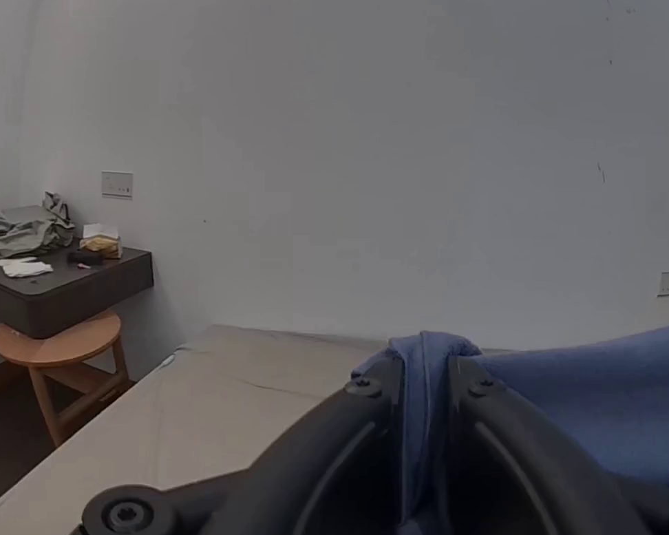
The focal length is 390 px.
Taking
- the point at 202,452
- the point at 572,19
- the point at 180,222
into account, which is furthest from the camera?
the point at 180,222

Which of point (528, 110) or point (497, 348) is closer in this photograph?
point (528, 110)

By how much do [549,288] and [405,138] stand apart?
705mm

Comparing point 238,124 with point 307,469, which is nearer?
point 307,469

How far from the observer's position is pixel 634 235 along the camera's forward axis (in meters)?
1.071

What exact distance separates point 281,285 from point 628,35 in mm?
1522

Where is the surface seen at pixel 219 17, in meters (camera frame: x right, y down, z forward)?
(-0.463, -0.862, 1.193)

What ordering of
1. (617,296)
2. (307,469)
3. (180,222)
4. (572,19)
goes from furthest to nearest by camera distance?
(180,222)
(617,296)
(572,19)
(307,469)

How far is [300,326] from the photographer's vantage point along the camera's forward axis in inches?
55.59

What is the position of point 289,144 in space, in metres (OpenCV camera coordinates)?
(-0.159, -0.399, 1.252)

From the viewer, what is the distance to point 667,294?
1.090m

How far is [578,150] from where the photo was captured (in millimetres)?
1047

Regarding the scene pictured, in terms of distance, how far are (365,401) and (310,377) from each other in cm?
110.5

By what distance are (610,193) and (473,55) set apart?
66.6 centimetres

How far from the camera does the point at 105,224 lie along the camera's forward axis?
1.509 meters

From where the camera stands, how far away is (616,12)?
2.882ft

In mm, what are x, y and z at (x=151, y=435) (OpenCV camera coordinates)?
(-453, 411, 851)

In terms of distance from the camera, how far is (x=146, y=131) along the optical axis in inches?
53.68

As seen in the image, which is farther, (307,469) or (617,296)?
(617,296)

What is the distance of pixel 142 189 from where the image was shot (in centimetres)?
142.4

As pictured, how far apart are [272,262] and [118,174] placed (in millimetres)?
752

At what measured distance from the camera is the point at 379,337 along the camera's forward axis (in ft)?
4.452

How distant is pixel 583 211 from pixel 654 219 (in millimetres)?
297
